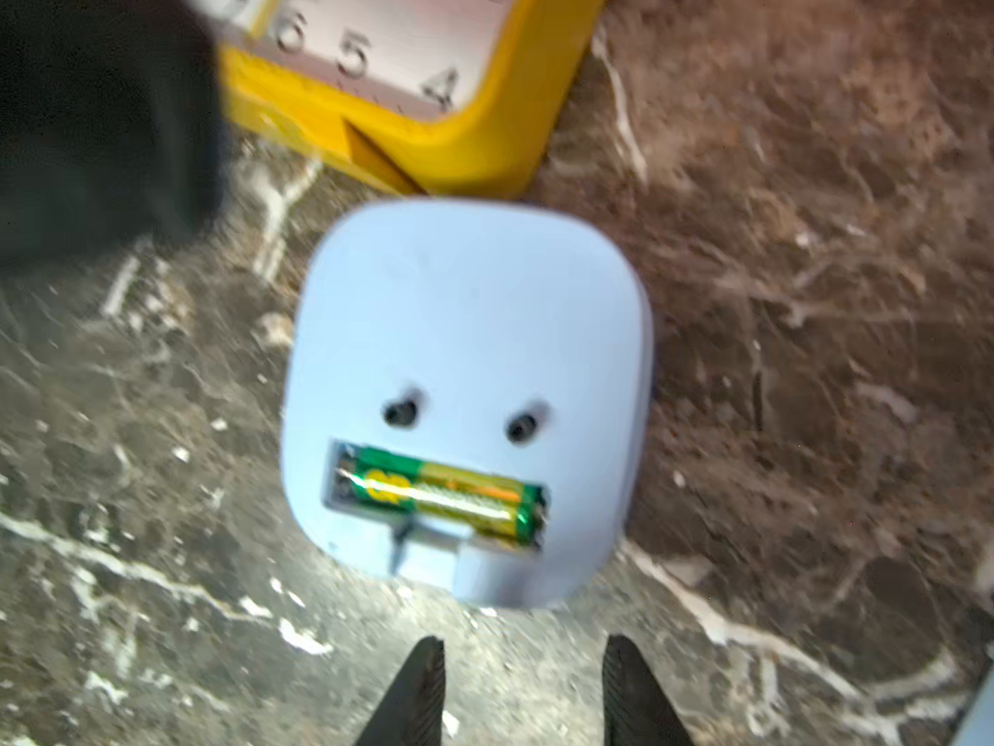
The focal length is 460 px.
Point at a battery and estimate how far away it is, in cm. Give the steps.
Pixel: (499, 506)
Endpoints: (335, 468), (546, 520)
Span in pixels = √((546 - 335)² + (520 - 468)²) = 217 px
Physical span ≈ 5.6 cm
Distance = focal length · physical span / span in pixels = 460 · 5.6 / 217 = 11.9 cm
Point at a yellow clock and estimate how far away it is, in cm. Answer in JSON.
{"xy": [407, 73], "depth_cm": 12.5}
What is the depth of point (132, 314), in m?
0.181
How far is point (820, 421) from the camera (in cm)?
12.9
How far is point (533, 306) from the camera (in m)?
0.107
